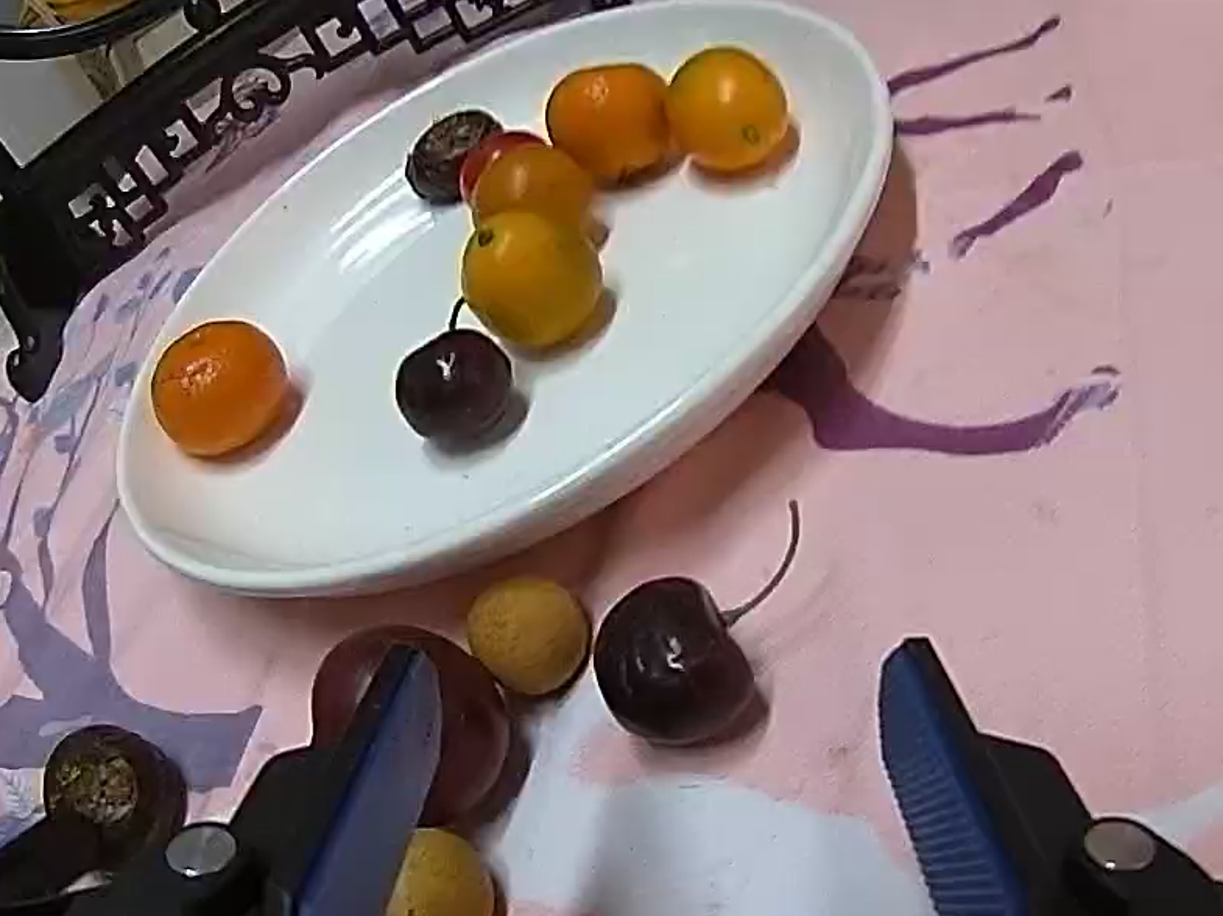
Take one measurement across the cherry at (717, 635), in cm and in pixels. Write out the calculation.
Actual size ≈ 2.6 cm
Edge pixels: (687, 578), (754, 705)
Size in pixels = √((754 − 687)² + (705 − 578)²) = 144 px
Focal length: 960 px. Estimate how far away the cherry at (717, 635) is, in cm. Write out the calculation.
Distance from the camera = focal length × actual size / size in pixels = 960 × 2.6 / 144 = 17.3 cm
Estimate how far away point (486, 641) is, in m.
0.183
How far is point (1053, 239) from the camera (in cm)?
21.8
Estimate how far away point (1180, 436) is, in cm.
16.9
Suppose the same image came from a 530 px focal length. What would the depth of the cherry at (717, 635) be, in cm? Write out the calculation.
Distance from the camera = focal length × actual size / size in pixels = 530 × 2.6 / 144 = 9.6 cm
